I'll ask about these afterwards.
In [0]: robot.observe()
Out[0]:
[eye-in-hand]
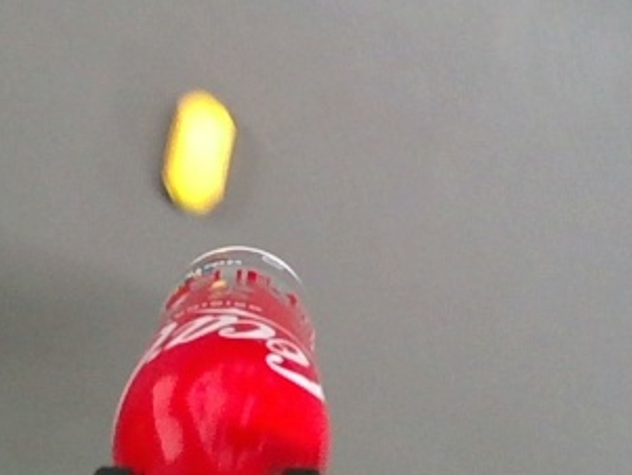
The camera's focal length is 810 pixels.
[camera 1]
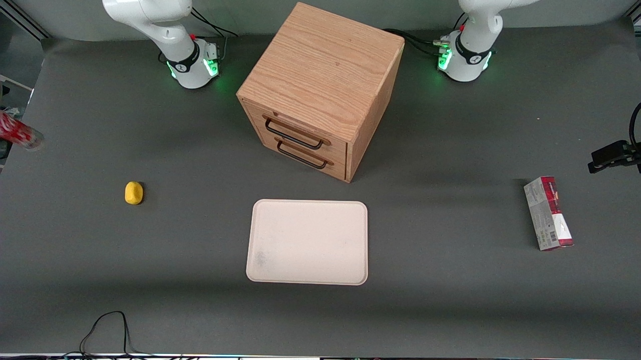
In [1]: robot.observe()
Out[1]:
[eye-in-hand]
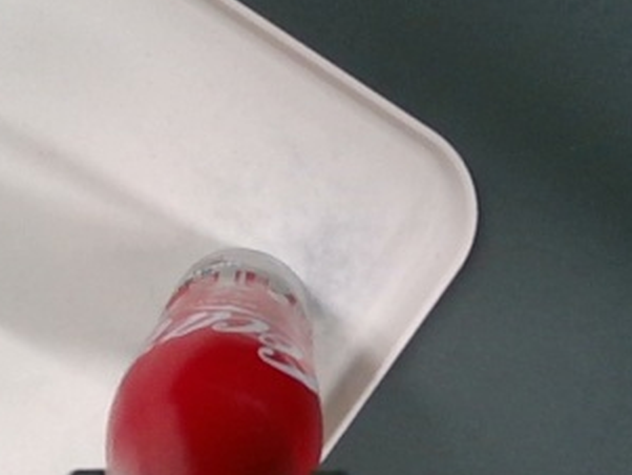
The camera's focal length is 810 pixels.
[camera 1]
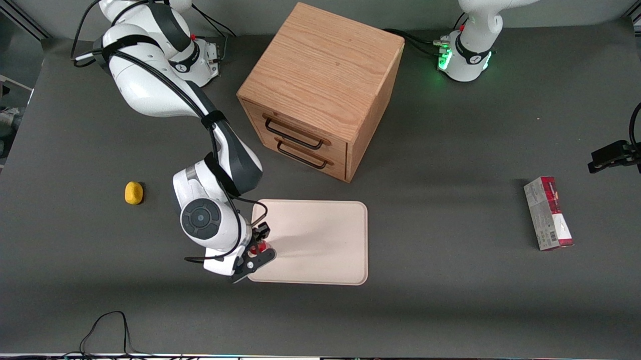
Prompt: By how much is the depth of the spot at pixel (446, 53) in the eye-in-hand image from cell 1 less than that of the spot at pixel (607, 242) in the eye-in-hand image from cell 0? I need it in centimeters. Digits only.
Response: 38.9

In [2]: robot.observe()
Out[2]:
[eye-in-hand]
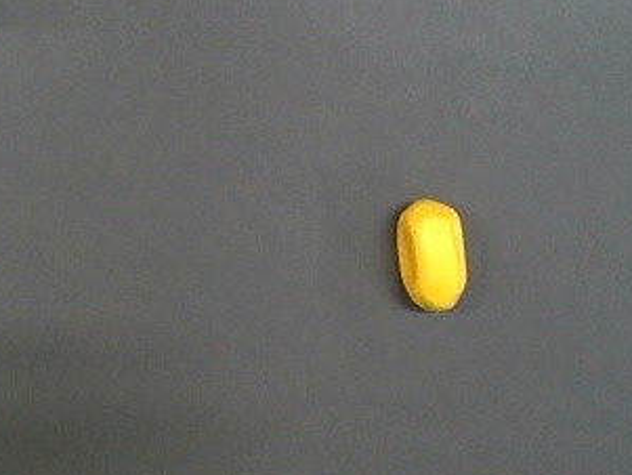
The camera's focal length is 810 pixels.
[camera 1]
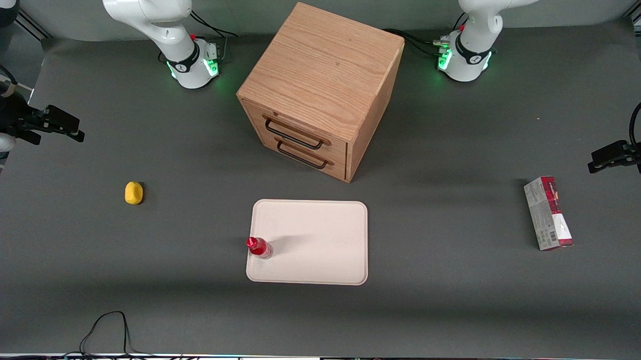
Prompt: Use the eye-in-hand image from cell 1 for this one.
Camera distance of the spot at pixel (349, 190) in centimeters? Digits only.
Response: 29.5

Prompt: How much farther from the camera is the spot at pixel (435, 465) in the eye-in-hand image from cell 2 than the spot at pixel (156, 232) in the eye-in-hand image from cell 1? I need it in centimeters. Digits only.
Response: 36.5

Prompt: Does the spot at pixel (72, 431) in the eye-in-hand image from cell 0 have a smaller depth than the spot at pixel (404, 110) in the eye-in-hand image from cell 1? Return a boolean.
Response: false

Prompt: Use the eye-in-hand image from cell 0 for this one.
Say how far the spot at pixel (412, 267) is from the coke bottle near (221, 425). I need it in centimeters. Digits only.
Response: 52.4

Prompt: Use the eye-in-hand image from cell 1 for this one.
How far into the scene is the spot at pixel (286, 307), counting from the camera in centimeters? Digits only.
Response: 24.6

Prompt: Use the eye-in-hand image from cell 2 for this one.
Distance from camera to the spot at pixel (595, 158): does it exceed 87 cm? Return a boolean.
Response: false

